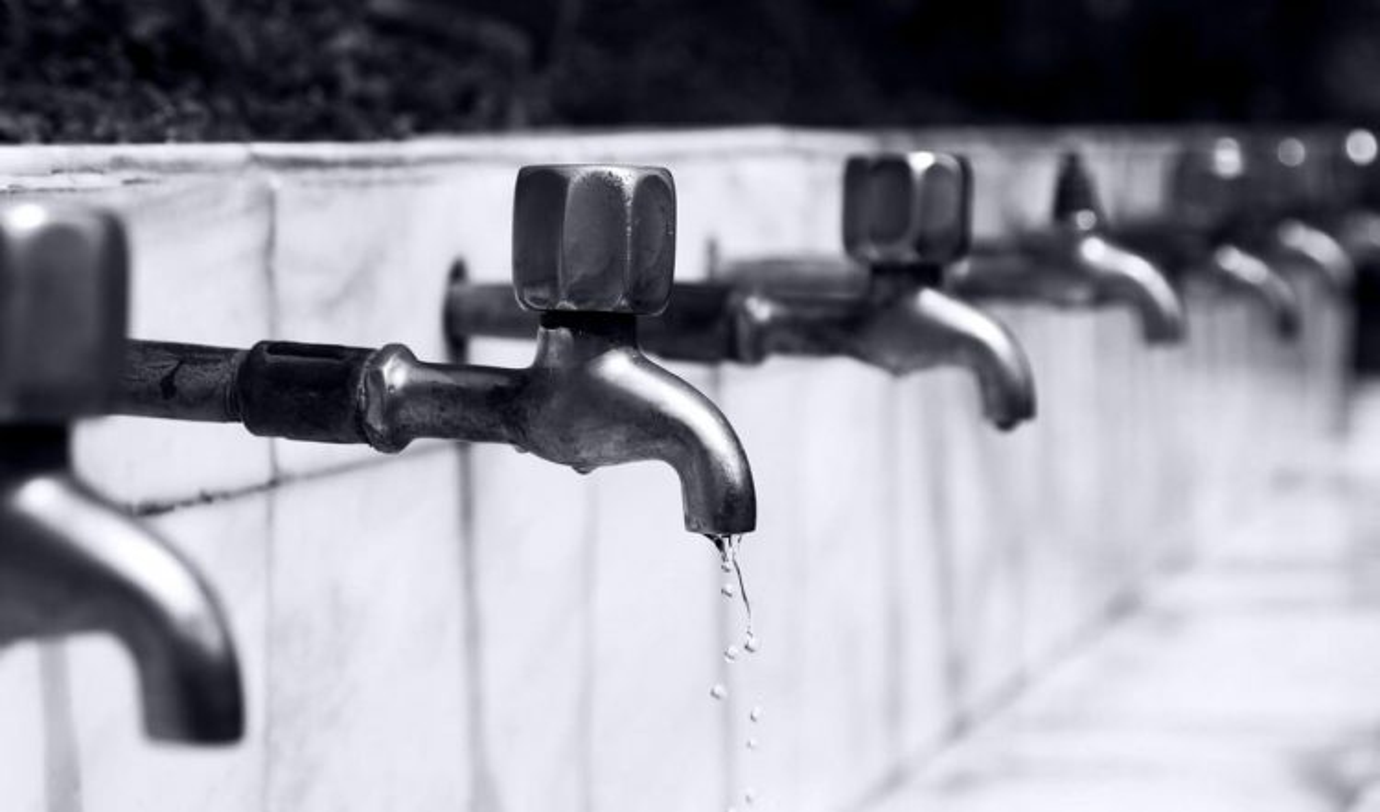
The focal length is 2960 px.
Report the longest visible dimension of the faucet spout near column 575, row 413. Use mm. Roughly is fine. Somewhere around 100 mm.
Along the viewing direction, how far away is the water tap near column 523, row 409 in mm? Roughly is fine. Maybe 768 mm.
